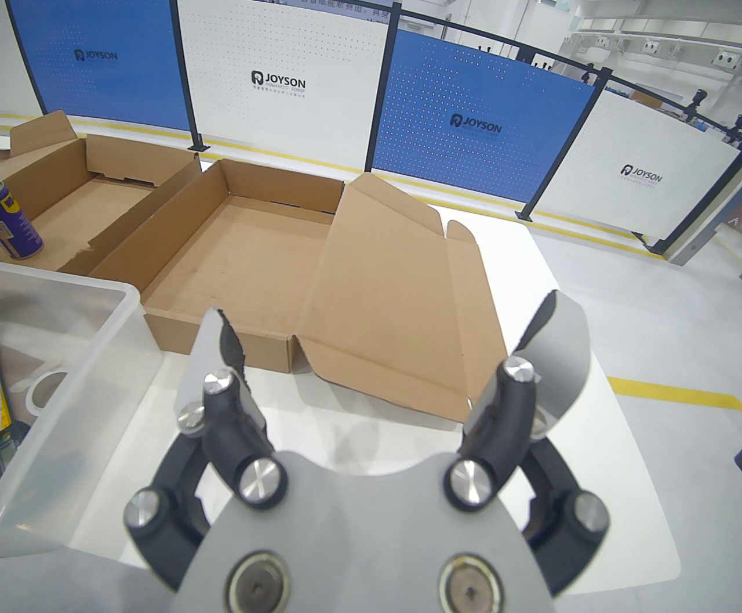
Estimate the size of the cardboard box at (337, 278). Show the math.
Physical size ≈ 48.1 cm
Edge pixels: (135, 230), (496, 317)
Apparent size = √((496 − 135)² + (317 − 230)²) = 371 px
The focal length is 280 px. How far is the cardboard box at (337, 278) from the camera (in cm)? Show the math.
Distance = focal length × physical size ÷ apparent size = 280 × 48.1 ÷ 371 = 36.3 cm
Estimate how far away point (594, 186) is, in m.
2.20
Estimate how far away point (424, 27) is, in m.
1.75
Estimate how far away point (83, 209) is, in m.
0.41
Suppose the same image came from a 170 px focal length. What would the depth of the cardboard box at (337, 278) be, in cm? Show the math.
Distance = focal length × physical size ÷ apparent size = 170 × 48.1 ÷ 371 = 22.0 cm
